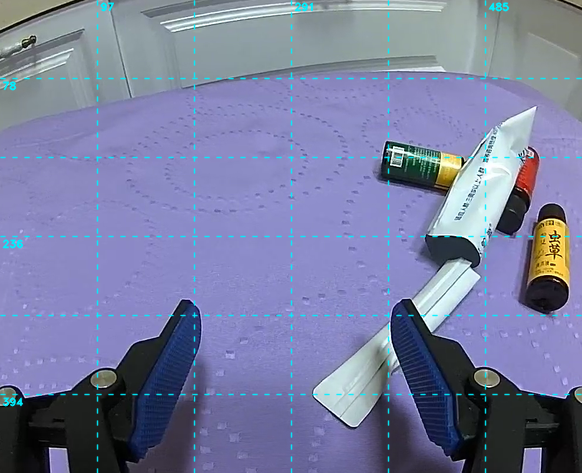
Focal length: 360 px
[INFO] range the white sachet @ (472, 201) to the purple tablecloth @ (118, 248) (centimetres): 20
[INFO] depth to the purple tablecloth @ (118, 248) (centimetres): 20
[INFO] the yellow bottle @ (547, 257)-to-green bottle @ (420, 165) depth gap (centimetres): 6
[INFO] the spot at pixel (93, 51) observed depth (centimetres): 50
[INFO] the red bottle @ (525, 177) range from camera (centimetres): 19
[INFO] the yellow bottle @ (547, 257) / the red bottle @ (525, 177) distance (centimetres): 7
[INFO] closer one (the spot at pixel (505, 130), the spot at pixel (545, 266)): spot at pixel (545, 266)
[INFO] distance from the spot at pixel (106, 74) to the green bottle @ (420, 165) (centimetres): 58
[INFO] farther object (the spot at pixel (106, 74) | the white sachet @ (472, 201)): spot at pixel (106, 74)
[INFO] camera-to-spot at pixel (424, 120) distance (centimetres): 29
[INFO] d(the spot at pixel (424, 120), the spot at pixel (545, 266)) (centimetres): 18
